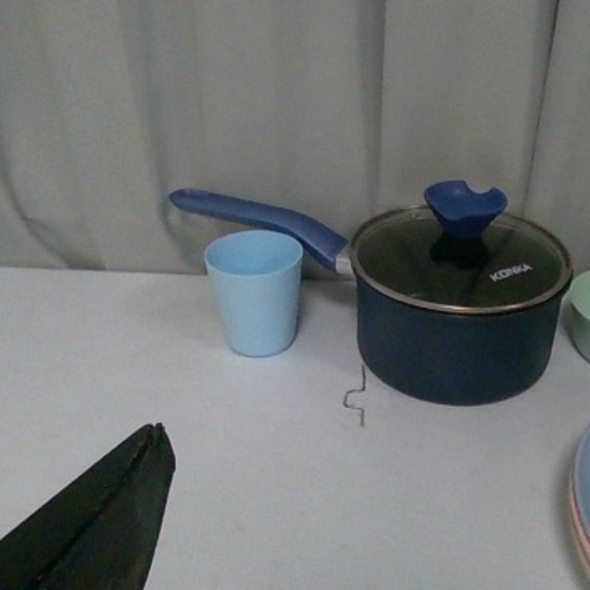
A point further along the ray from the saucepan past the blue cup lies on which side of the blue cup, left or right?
left

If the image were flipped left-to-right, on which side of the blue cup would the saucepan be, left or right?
left

